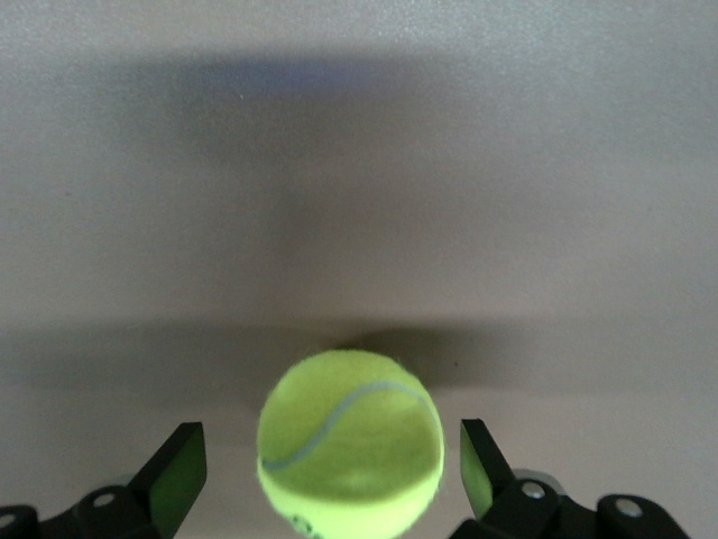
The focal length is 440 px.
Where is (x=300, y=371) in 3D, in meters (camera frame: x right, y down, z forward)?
(-0.022, 0.036, 0.157)

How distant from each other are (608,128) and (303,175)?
0.333 feet

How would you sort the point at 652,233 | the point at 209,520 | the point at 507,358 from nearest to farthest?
the point at 652,233
the point at 507,358
the point at 209,520

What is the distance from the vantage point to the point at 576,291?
164mm

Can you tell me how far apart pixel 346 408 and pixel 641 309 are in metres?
0.119

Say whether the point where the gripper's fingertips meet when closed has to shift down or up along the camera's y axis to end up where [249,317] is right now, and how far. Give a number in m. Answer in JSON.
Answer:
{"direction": "up", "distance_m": 0.041}

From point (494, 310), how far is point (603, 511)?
83 mm

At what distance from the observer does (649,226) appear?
152 mm

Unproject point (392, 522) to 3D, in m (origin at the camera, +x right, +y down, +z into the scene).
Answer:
(0.010, 0.080, 0.137)

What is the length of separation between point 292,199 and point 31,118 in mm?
92

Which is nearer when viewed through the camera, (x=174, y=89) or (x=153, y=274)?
(x=174, y=89)

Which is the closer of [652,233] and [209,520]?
[652,233]

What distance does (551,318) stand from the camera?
16.9 cm

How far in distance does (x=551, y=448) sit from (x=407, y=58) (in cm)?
17.6

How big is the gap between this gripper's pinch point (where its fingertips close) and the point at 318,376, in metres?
0.027

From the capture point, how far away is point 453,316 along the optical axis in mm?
171

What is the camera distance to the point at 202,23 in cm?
13.2

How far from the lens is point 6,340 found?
0.187 meters

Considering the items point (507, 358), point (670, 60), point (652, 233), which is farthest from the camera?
point (507, 358)

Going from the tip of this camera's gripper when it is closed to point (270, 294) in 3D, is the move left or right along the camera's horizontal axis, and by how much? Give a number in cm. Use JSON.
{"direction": "left", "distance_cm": 2.5}

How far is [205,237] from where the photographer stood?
162mm

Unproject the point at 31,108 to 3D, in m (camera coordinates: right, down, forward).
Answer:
(-0.112, -0.055, 0.146)

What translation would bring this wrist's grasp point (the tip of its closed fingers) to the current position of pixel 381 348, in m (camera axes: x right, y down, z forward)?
(0.019, -0.028, 0.016)

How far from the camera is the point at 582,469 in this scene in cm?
20.2

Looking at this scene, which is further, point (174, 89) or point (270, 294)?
point (270, 294)

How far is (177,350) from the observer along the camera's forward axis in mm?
185

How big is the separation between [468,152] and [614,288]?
77mm
